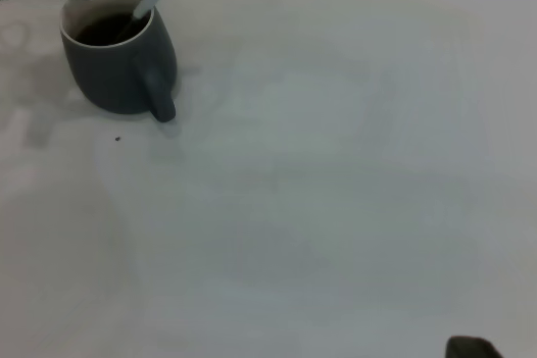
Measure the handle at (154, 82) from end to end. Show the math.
True size ≈ 6.5 cm
Edges: (143, 54), (169, 121)
Apparent size = sqrt((169 - 143)^2 + (121 - 54)^2) = 72 px
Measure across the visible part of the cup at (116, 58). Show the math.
True size ≈ 9.2 cm
Edges: (72, 73), (171, 40)
Apparent size = sqrt((171 - 72)^2 + (73 - 40)^2) = 104 px
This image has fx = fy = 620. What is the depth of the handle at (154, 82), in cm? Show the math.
Distance from the camera = focal length * true size / apparent size = 620 * 6.5 / 72 = 56.0 cm
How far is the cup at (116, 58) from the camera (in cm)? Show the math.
Distance from the camera = focal length * true size / apparent size = 620 * 9.2 / 104 = 54.8 cm
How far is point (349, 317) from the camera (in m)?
0.494
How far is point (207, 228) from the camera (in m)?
0.531
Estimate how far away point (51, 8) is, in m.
0.658
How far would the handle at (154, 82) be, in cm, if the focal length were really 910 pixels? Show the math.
Distance from the camera = focal length * true size / apparent size = 910 * 6.5 / 72 = 82.2 cm
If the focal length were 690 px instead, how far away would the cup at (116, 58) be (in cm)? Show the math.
Distance from the camera = focal length * true size / apparent size = 690 * 9.2 / 104 = 61.0 cm
